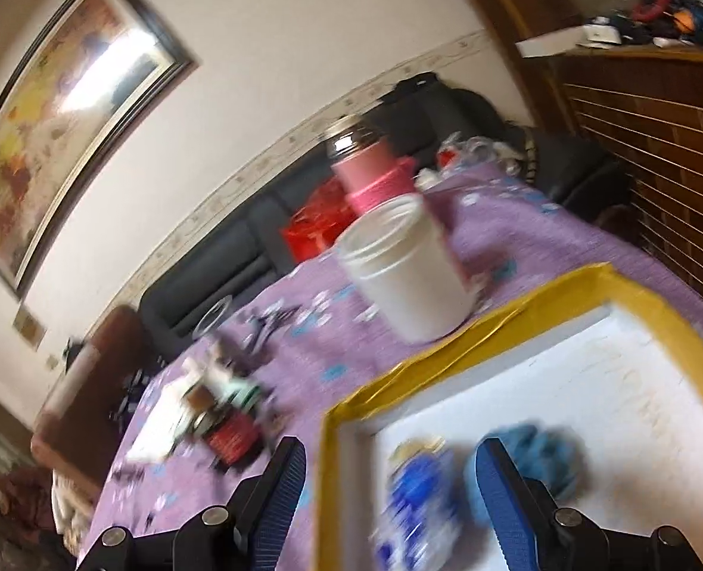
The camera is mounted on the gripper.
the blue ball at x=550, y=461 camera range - 5in
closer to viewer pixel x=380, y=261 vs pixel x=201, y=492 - pixel x=380, y=261
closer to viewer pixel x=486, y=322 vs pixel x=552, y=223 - pixel x=486, y=322
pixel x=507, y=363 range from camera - 9in
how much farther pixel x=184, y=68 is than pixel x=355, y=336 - 38in
